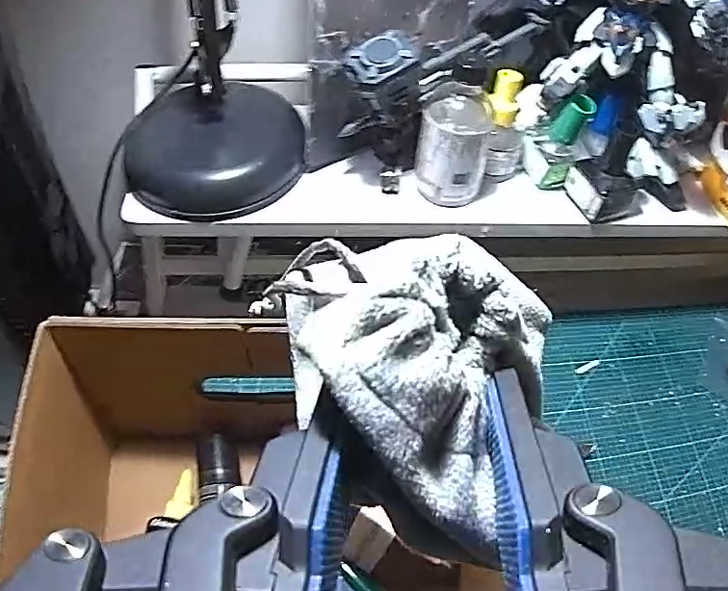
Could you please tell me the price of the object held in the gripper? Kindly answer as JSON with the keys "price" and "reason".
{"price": null, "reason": "The price can't be told from the photo."}
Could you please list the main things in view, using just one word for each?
Pouch, gripper, box, mat, table, lamp, jar, bottles, figure
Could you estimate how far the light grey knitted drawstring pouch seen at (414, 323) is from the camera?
I'd say 4.0 in.
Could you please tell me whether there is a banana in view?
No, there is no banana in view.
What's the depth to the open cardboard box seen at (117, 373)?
I'd say 15.2 in.
